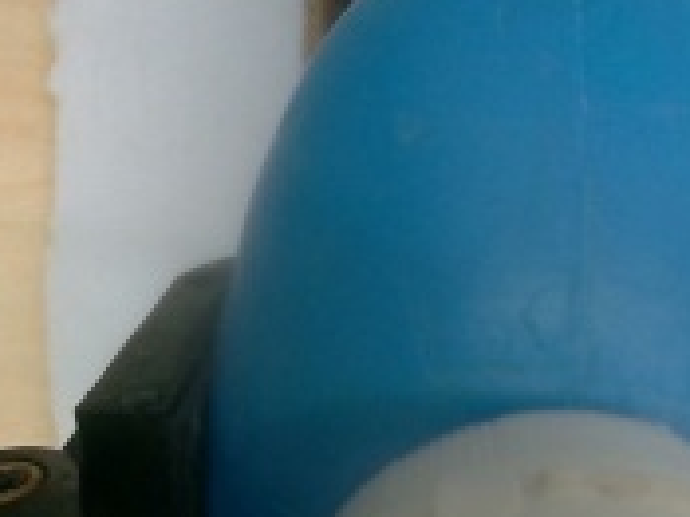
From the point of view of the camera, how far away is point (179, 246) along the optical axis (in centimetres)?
38.7

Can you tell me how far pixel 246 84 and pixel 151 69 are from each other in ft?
0.136

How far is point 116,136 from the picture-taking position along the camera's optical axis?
38.2 cm

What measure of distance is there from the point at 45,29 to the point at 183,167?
3.38 inches

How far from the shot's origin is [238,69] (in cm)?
36.9

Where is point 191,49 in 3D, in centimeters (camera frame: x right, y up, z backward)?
(-6.4, 8.9, -37.1)

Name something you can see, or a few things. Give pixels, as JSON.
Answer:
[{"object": "bottle", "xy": [546, 262]}]

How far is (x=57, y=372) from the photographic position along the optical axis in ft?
1.358

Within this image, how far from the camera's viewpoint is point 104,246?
39.3 cm

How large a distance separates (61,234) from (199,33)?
110 mm

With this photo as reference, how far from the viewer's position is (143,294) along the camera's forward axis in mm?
394

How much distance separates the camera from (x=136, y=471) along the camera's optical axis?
73 mm

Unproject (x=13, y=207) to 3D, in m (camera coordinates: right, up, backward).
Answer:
(-0.150, 0.023, -0.404)

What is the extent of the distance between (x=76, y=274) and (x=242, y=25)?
0.135m

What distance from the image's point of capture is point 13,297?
0.412m
